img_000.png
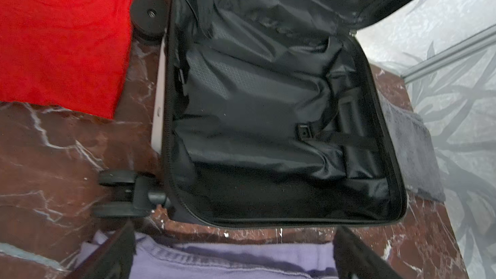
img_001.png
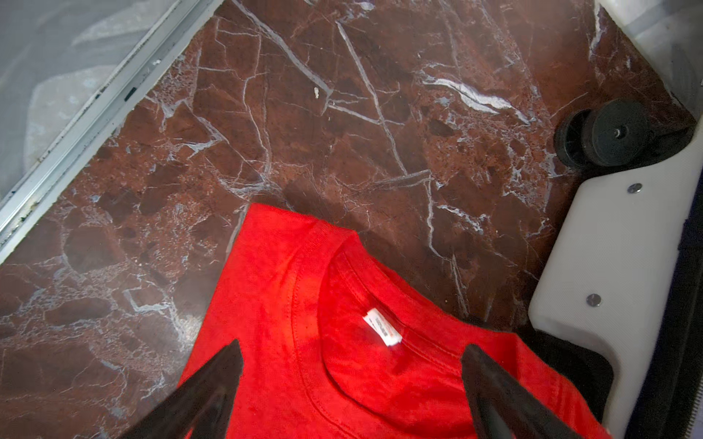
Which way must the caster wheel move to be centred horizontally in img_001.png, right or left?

Left

